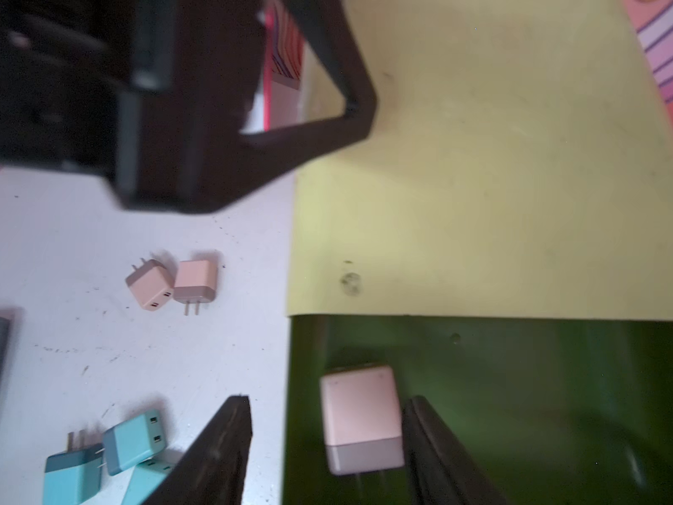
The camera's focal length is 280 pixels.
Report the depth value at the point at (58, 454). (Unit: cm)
around 28.0 cm
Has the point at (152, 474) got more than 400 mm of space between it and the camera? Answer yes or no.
no
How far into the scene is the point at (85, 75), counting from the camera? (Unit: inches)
around 2.2 in
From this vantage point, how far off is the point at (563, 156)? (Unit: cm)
around 14.7 cm
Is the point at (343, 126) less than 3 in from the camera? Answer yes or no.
no
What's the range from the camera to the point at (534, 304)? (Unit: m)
around 0.130 m
